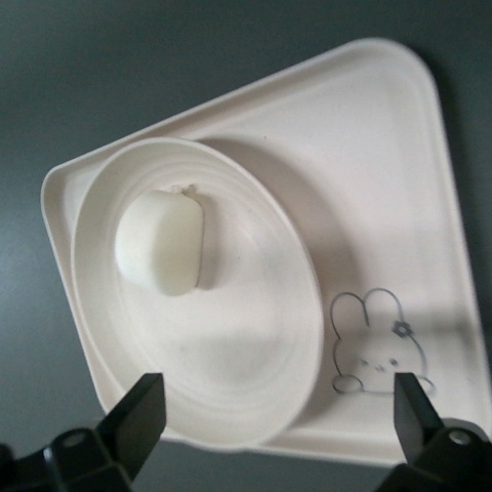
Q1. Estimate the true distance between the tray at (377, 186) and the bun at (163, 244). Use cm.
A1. Estimated: 13 centimetres.

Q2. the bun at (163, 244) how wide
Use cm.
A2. About 5 centimetres, judging by the image.

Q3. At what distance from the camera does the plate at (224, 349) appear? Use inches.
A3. Maybe 11 inches.

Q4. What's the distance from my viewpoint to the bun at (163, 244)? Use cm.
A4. I'd estimate 24 centimetres.

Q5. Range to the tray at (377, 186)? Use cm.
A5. It's about 21 centimetres away.

